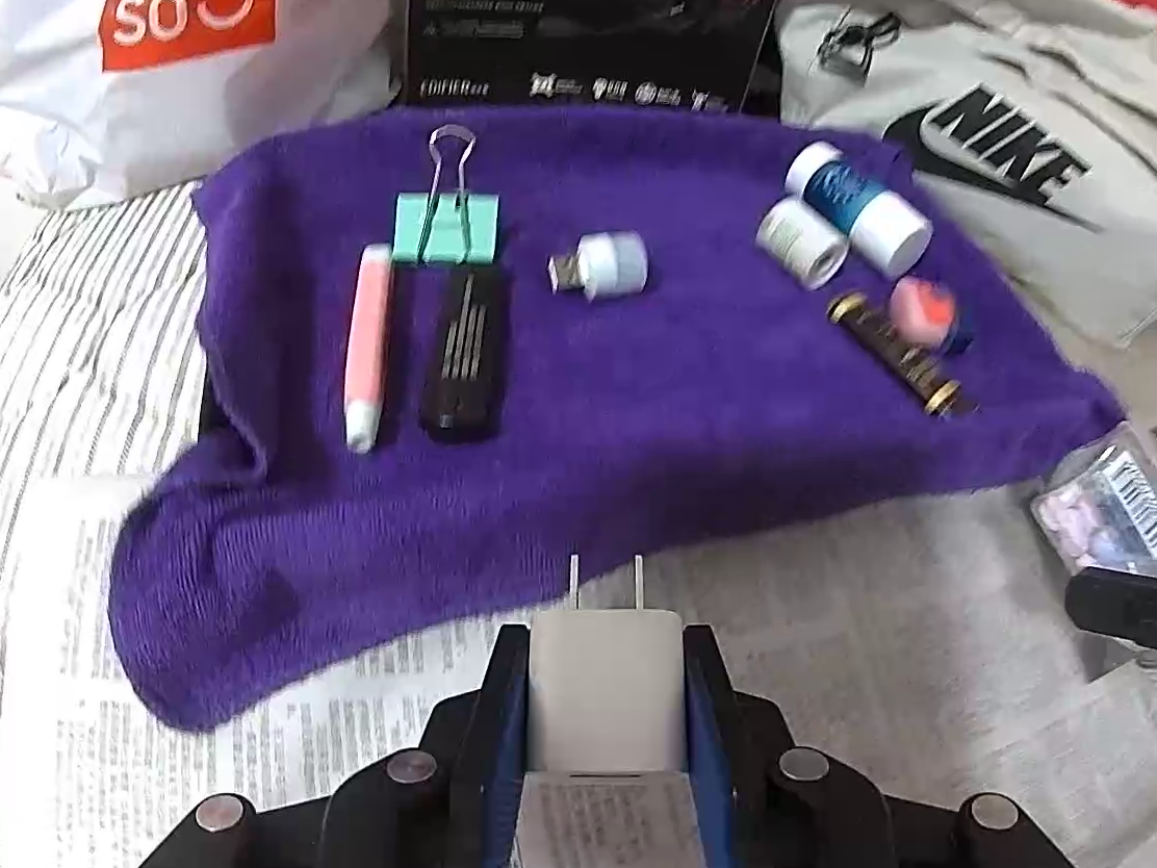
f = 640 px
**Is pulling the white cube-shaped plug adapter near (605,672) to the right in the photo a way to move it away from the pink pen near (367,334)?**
Yes.

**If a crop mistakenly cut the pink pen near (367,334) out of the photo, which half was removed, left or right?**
Left.

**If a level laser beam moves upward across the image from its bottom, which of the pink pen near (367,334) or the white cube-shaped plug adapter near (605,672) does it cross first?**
The white cube-shaped plug adapter.

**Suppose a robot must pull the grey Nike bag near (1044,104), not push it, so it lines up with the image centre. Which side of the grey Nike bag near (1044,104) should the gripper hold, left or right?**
Left.

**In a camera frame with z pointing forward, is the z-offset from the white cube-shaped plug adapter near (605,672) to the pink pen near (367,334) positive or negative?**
Positive.

